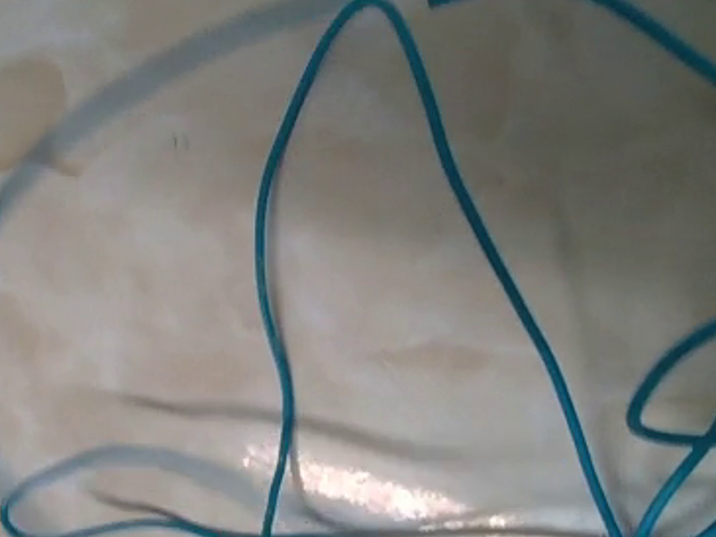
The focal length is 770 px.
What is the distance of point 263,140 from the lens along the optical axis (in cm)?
15.0

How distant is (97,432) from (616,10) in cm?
13.8

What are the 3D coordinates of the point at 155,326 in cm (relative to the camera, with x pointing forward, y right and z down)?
(16.7, -4.5, 1.3)

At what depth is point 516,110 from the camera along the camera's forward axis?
13.0 cm

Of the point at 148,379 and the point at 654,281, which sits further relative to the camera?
the point at 148,379

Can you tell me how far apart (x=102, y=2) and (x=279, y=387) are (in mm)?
88

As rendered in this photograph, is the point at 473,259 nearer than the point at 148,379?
Yes

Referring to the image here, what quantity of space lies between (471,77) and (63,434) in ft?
0.418

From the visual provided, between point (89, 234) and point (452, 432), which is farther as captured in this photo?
point (89, 234)

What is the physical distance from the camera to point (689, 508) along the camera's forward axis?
5.00 inches

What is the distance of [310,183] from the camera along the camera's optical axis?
14.7 centimetres

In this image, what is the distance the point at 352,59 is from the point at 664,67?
5.0 cm

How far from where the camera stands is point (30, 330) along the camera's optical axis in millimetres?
183

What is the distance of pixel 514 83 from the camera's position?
0.130 m

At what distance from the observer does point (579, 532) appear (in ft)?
0.441

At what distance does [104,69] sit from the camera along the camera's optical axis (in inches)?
6.40

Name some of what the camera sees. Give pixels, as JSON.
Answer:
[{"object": "blue cable", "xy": [283, 451]}]

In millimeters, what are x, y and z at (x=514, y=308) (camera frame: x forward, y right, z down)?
(134, 26, 7)
